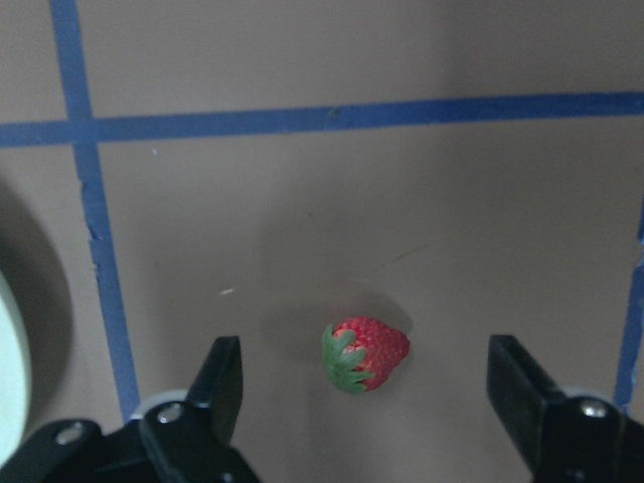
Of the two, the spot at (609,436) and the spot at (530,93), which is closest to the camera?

the spot at (609,436)

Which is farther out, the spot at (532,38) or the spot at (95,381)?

the spot at (95,381)

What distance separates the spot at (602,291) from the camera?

0.215 metres

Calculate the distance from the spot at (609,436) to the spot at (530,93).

0.140 metres

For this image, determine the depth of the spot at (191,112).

0.186 metres

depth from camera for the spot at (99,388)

0.217 metres

